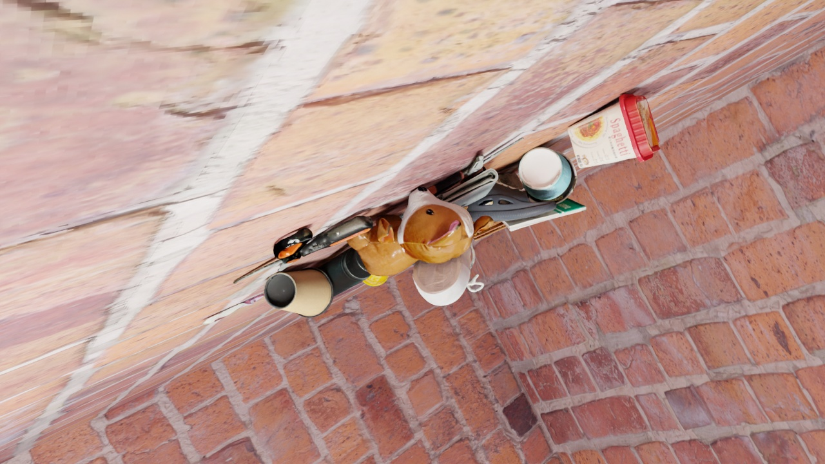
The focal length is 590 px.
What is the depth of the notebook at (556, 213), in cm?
121.1
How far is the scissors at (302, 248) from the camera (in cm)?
82.2
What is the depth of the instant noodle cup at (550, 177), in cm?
112.2
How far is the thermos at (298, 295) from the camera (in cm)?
104.8
